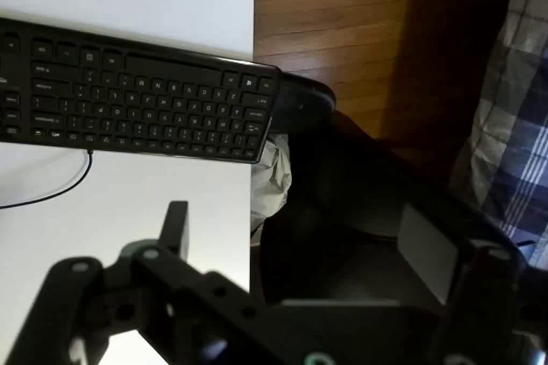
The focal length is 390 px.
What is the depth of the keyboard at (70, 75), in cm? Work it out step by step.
Real span ≈ 13.4 cm
Edge pixels: (58, 146), (78, 31)
Span in pixels = √((78 − 58)² + (146 − 31)²) = 117 px
Depth = focal length × real span ÷ span in pixels = 390 × 13.4 ÷ 117 = 44.7 cm
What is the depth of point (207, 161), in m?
0.552
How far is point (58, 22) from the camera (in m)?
0.418
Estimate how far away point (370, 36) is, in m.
1.306
